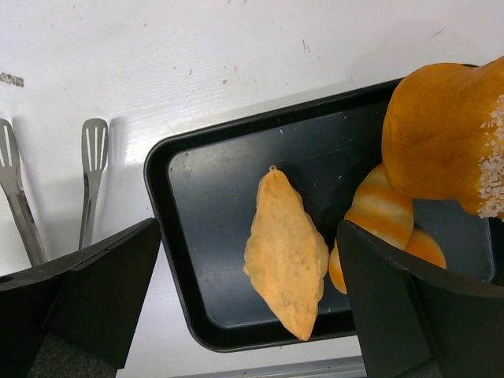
- the striped roll seen at <382, 216> left/right from fingers (inches; use signs: + is right): 4.4
- left or right from the fingertips to the large orange bun seen at <448, 142>: right
- fingertips to the diamond-shaped pastry seen at <286, 256> (inches): 5.8
- forward distance from the jaw tips along the gripper's pointing direction to the large orange bun seen at <448, 142> (inches): 2.6
